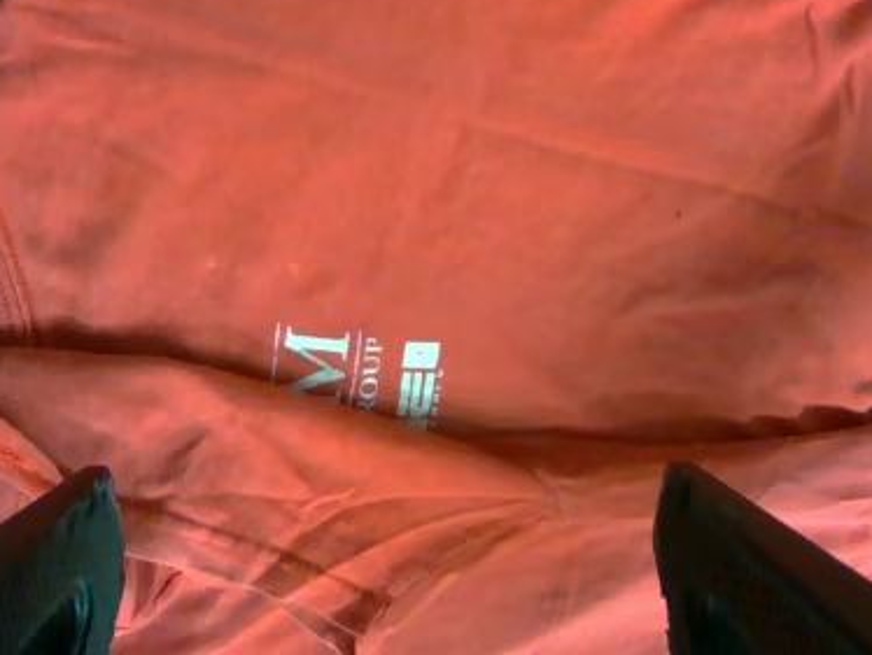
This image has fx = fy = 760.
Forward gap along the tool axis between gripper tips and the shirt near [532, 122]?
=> 21 centimetres
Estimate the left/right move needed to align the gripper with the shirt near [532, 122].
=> 5 centimetres to the right
